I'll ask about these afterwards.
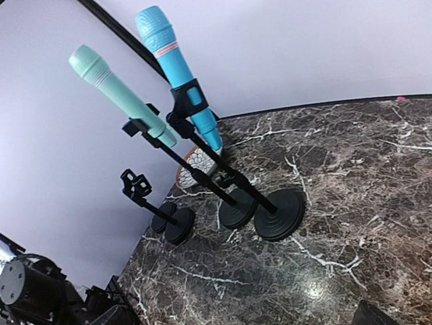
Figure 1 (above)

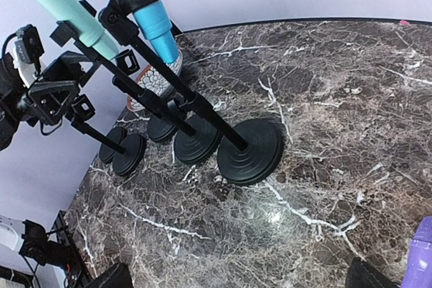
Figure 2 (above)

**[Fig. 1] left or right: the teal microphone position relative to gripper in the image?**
left

